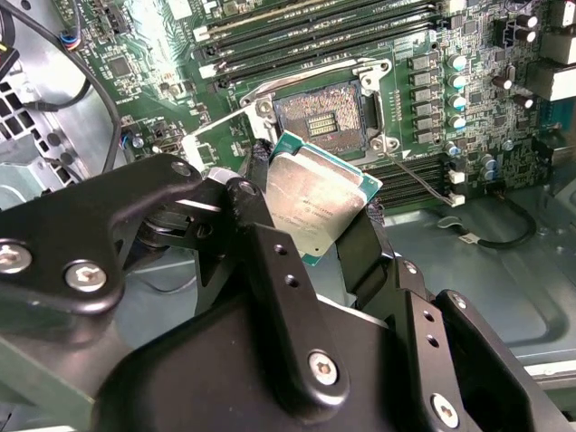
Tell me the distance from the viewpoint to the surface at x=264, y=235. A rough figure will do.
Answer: roughly 4 inches
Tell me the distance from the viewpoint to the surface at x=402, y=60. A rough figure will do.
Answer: roughly 9 inches
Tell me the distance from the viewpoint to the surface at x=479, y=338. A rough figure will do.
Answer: roughly 4 inches
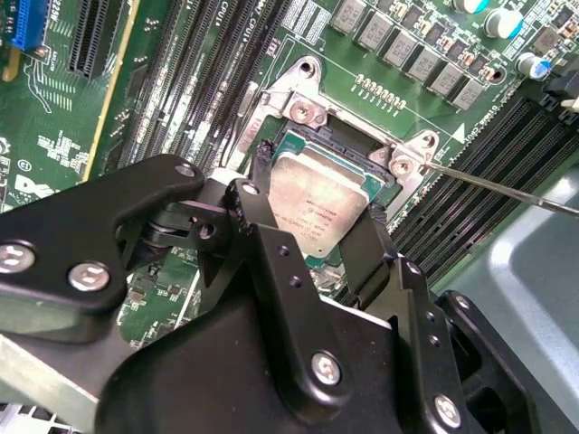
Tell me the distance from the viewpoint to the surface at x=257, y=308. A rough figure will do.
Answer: roughly 3 inches
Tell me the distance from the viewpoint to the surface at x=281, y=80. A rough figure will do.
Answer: roughly 5 inches
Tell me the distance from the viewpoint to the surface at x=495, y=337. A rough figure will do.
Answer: roughly 4 inches
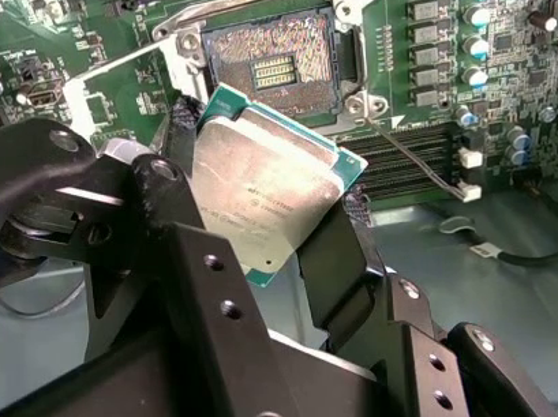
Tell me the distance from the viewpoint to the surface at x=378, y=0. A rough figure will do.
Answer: roughly 10 inches
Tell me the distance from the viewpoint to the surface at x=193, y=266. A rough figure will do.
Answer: roughly 3 inches
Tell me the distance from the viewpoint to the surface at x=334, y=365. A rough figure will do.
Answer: roughly 4 inches
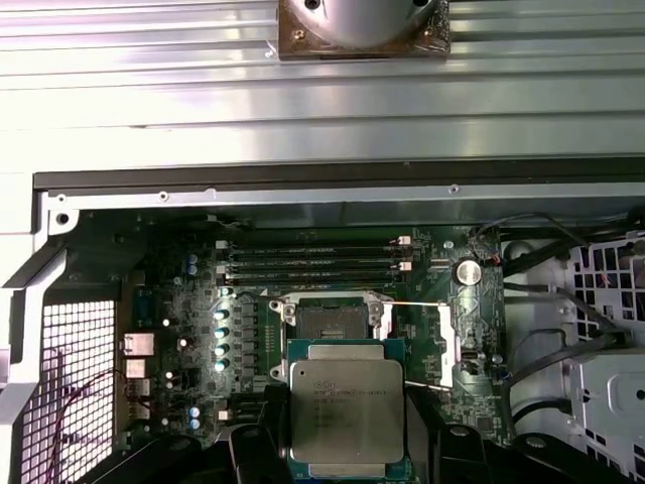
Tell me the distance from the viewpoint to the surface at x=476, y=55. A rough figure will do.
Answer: roughly 14 inches
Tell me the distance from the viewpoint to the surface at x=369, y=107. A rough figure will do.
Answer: roughly 14 inches
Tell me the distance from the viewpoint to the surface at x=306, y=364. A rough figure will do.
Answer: roughly 6 inches
